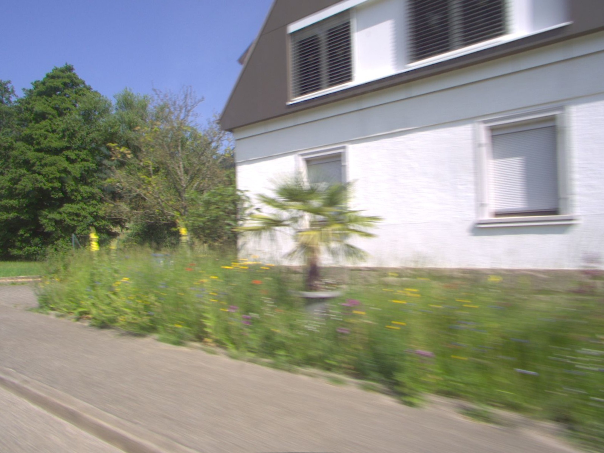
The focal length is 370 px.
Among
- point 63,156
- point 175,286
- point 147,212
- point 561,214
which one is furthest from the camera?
point 63,156

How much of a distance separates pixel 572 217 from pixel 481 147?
5.73ft

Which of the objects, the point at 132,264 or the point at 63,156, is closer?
the point at 132,264

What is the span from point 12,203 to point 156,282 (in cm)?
4208

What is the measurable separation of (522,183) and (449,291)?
3120 millimetres

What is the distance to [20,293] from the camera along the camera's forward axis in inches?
350

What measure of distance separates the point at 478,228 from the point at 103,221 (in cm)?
4289

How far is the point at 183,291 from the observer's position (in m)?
5.18

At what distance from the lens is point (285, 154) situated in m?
8.91

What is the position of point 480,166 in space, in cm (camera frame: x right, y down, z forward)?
(310, -100, 651)

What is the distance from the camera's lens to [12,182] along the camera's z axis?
36562mm

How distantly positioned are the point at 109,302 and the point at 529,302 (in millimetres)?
5996

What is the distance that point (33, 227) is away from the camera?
41713 mm

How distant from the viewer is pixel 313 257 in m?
5.31

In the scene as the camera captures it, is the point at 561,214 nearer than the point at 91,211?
Yes

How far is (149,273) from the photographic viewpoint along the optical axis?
612 centimetres

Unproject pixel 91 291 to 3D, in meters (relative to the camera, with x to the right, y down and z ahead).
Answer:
(-3.52, 1.04, 6.12)

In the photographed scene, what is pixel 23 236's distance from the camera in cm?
3874

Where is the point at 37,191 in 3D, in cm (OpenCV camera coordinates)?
(-2777, -350, 3851)

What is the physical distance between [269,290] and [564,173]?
4.93 metres

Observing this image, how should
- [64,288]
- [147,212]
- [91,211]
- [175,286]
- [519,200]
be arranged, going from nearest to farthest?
1. [175,286]
2. [519,200]
3. [64,288]
4. [147,212]
5. [91,211]

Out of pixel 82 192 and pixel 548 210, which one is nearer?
pixel 548 210

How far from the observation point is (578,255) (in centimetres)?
575
